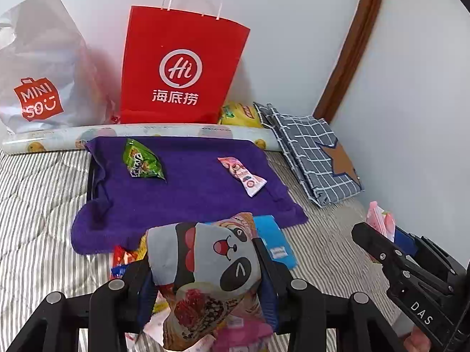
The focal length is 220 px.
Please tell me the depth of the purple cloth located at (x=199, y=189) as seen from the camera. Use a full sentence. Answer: In this image, the depth of the purple cloth located at (x=199, y=189) is roughly 14.7 in.
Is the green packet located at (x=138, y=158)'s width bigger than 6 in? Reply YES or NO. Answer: NO
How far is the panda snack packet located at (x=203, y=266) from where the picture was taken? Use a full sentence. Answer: From the lens, the panda snack packet located at (x=203, y=266) is about 3.2 in away.
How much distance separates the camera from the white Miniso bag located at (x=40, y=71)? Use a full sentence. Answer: The white Miniso bag located at (x=40, y=71) is at a depth of 9.4 in.
